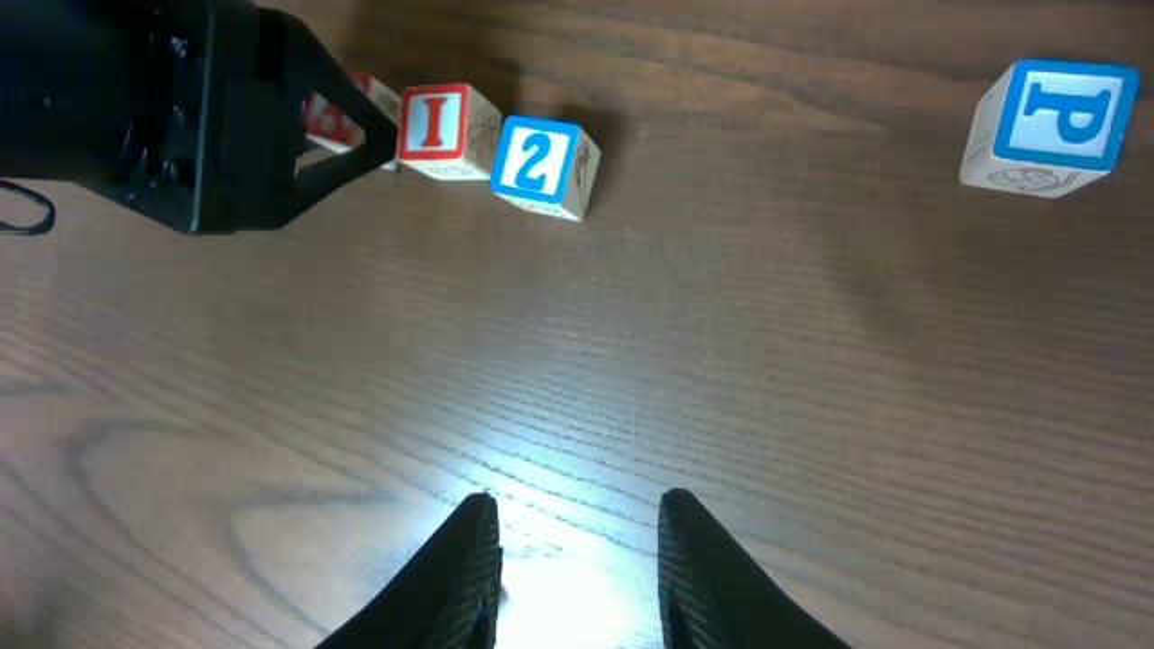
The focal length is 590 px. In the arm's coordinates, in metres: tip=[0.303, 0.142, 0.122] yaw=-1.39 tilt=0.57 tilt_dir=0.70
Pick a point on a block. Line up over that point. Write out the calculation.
Block: at (1052, 118)
Going straight down, the gripper lands at: (681, 436)
Offset right in the image ≈ 0.109 m
Offset up in the image ≈ 0.097 m
Image right, in the arm's axes = (cos(yaw), sin(yaw)) = (cos(-1.39), sin(-1.39)) = (0.180, -0.984)
Image up, in the arm's axes = (-sin(yaw), cos(yaw)) = (0.984, 0.180)
Move = offset right * image right + offset up * image up = 0.109 * (0.180, -0.984) + 0.097 * (0.984, 0.180) = (0.115, -0.090) m
Target = tip + move = (0.303, 0.142) + (0.115, -0.090) = (0.418, 0.052) m
Distance to move = sqrt(0.115^2 + (-0.090)^2) = 0.146 m
Lined up before the move (within 0.02 m)? 0.146 >= 0.02, so no
